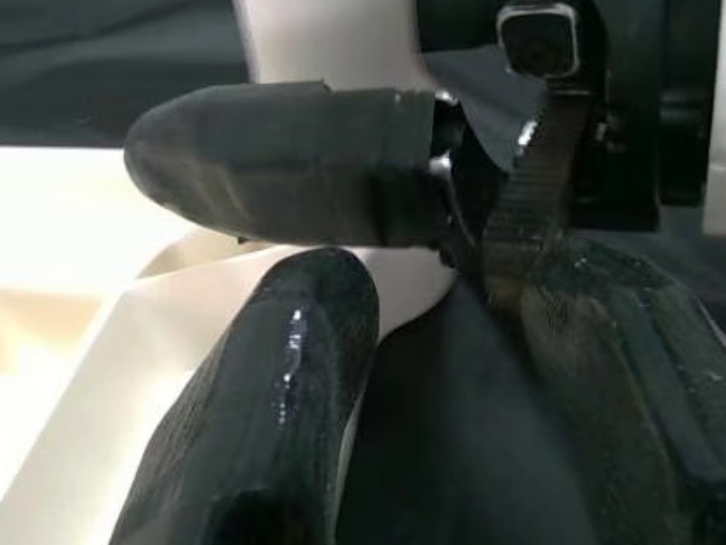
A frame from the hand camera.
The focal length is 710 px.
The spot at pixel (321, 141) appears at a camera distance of 10.2 cm.
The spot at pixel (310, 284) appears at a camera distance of 8.2 cm.
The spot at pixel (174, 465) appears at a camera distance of 6.2 cm.
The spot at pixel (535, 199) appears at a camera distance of 9.1 cm.
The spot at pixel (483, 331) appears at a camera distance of 21.2 cm.
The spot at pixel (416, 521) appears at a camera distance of 16.8 cm.
